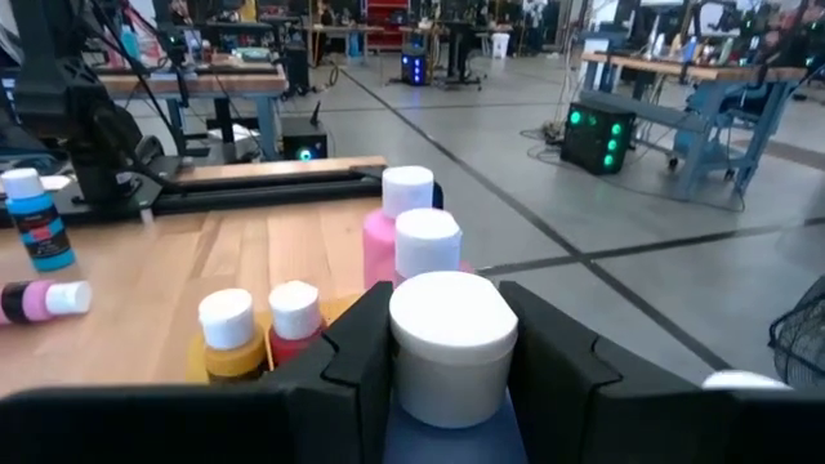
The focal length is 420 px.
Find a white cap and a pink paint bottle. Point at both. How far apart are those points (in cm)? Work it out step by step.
White cap: pixel (293, 297), depth ≈ 23.1 cm
Pink paint bottle: pixel (39, 300), depth ≈ 34.3 cm
Difference across the image ≈ 24.3 cm
Depth difference = 34.3 - 23.1 = 11.2 cm
Straight-line distance = √(difference across the image² + depth difference²) = √(24.3² + 11.2²) = 26.8 cm
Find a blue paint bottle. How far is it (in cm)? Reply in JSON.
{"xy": [30, 205], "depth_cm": 39.4}
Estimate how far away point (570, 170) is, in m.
3.29
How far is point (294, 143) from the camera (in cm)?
222.4
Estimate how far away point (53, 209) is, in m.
0.41
